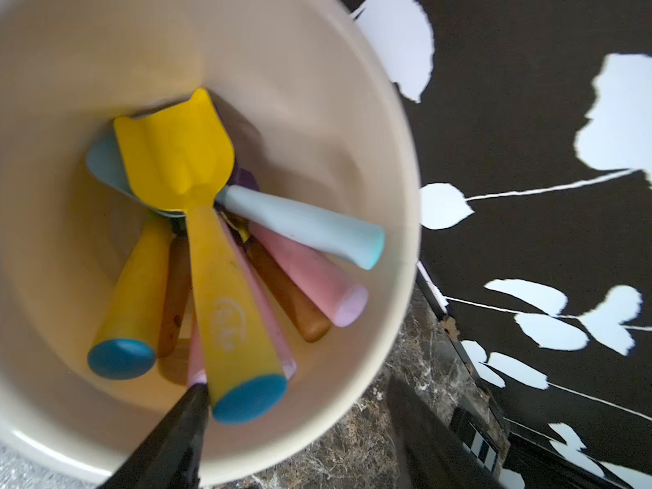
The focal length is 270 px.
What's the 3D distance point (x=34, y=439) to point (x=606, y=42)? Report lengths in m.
0.37
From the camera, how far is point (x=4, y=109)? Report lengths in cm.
8
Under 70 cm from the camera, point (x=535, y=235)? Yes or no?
Yes.
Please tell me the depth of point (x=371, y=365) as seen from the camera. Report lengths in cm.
15
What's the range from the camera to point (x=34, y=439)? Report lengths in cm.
7
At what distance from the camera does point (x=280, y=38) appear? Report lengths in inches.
6
